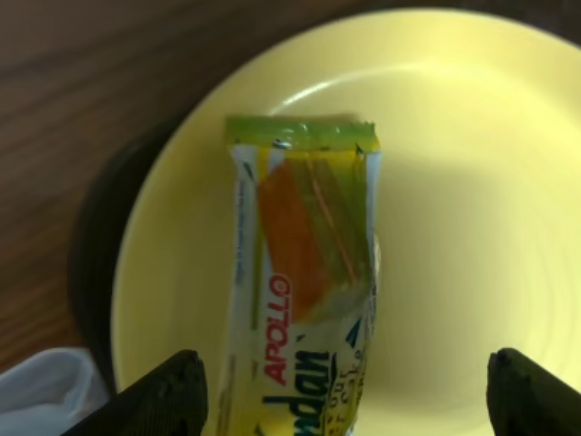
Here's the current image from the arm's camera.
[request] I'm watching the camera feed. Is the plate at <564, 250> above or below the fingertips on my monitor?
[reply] above
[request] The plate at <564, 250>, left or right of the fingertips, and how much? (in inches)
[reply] right 2.9 in
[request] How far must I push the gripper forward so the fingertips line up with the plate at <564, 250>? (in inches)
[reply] about 2.3 in
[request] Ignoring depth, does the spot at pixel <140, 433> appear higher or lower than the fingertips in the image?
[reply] lower
